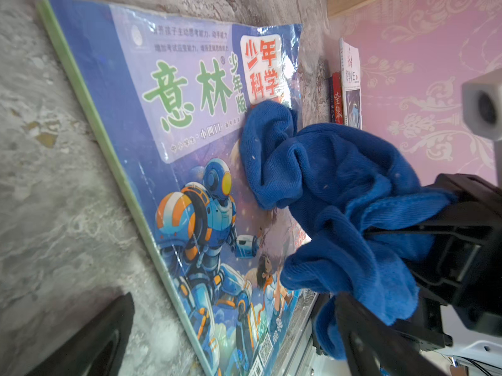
Prompt: The cloth at pixel 344,180: which way does the book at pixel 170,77 have to move to get there, right or left?
Response: right

Prompt: do the fingertips overshoot the cloth at pixel 344,180 when the gripper goes 4.7 centimetres forward?
Response: no

Prompt: Image-space vertical direction needed to move the cloth at pixel 344,180 onto the book: up or down?
Response: up

